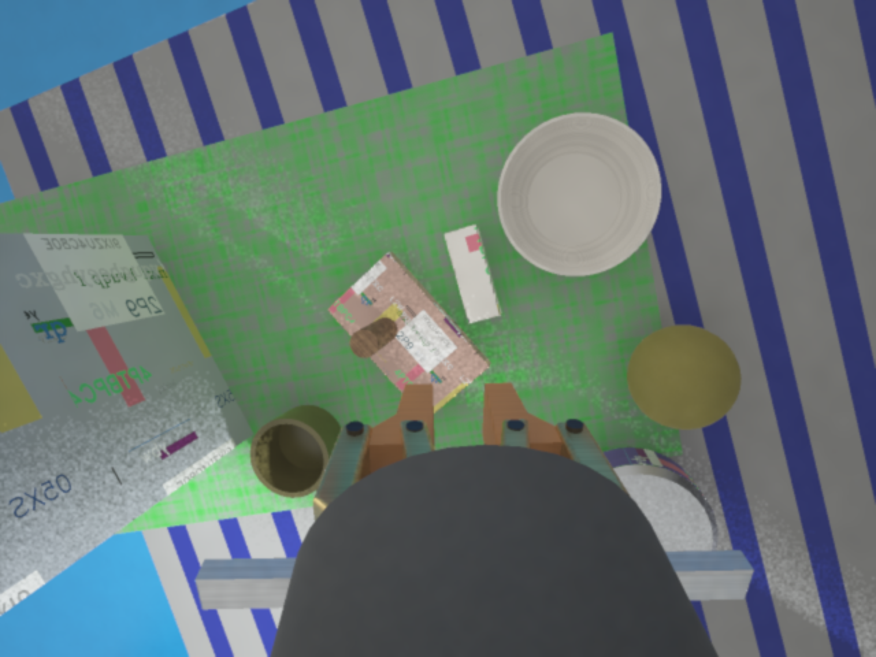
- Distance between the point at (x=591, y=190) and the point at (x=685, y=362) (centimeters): 11 cm
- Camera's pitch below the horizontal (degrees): 77 degrees
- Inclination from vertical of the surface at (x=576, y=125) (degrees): 23 degrees
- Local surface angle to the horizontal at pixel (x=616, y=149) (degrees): 57 degrees
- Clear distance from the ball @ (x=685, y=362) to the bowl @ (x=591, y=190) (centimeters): 4 cm
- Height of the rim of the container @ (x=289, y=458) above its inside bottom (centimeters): 3 cm
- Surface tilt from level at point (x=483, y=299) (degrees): 0 degrees
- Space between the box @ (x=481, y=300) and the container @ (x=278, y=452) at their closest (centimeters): 11 cm
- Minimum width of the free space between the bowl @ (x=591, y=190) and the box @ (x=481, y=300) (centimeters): 2 cm
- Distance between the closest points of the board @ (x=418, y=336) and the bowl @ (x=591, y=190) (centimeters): 6 cm
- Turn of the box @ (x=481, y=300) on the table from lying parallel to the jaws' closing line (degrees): 74 degrees
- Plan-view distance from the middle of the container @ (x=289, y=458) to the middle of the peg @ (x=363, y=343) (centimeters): 10 cm
